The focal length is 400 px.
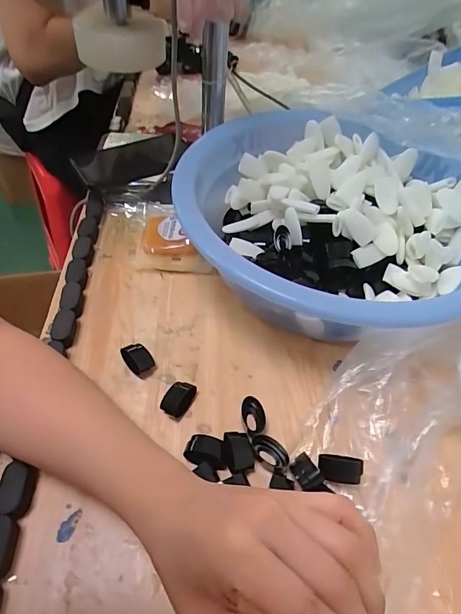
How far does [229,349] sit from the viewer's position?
0.402 m

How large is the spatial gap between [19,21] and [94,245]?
388mm

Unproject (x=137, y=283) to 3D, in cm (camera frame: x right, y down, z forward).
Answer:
(-10.7, -2.7, 45.8)

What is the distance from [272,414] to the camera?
0.360 meters

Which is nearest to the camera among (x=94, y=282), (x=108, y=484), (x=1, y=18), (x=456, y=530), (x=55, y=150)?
(x=108, y=484)

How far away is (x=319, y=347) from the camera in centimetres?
41.2

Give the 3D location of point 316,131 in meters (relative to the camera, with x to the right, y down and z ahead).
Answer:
(0.112, -0.228, 0.517)

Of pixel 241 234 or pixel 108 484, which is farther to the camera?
pixel 241 234

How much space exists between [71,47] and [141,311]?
1.377 feet

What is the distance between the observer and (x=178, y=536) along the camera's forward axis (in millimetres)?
199

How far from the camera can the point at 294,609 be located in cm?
16.2

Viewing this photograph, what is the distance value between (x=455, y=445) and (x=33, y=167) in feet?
3.377

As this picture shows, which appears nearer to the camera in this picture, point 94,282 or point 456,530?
point 456,530

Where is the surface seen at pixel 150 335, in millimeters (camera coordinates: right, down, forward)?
(-82, 29, 406)

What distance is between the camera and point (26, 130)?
2.854 feet

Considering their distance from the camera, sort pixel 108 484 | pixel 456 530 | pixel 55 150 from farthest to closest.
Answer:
pixel 55 150 > pixel 456 530 > pixel 108 484

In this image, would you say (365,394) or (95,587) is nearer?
(95,587)

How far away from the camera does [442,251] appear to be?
1.409 feet

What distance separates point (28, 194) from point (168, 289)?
53.08 inches

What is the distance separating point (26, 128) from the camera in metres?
0.851

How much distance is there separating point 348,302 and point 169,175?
0.340 meters

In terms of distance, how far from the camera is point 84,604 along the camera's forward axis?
26.3cm

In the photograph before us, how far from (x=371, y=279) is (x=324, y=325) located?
11.8cm
